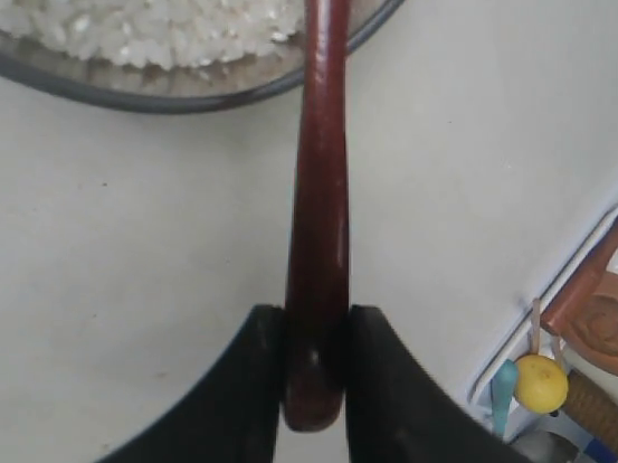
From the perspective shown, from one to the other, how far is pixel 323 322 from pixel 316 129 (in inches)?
1.46

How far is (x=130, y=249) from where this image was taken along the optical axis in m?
0.196

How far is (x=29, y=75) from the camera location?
3.23 inches

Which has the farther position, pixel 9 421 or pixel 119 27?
pixel 9 421

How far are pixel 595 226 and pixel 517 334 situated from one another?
0.131 metres

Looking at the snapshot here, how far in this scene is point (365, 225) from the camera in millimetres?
290

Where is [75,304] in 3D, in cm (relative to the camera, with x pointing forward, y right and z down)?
(19.4, -8.0, 2.5)

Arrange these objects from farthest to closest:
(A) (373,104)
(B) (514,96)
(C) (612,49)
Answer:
(C) (612,49)
(B) (514,96)
(A) (373,104)

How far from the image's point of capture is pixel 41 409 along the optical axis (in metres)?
0.209

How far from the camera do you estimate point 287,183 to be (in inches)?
9.14

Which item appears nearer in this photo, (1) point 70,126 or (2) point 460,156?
(1) point 70,126

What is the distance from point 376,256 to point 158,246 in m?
0.144

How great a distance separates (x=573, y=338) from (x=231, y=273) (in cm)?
49.6

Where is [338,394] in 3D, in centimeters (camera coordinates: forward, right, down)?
(11.0, 0.6, 3.2)

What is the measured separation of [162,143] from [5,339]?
8.0cm

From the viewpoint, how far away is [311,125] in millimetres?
105

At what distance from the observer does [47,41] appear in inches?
3.62

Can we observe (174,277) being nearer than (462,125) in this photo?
Yes

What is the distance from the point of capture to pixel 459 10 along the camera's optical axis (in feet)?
0.811

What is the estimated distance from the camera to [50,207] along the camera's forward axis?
6.63 inches

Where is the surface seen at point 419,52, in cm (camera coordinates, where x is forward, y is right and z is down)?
(24.4, 5.0, -8.1)

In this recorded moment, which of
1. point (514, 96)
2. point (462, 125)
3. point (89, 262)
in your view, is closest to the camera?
point (89, 262)

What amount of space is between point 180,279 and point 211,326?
37 mm
